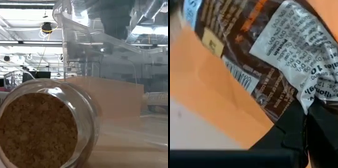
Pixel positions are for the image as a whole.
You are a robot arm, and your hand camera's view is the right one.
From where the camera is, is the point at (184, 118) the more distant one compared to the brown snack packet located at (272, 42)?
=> yes
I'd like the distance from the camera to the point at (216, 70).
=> 26.5 centimetres
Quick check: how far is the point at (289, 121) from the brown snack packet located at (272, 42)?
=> 4.3 centimetres
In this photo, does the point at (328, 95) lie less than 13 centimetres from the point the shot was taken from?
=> yes
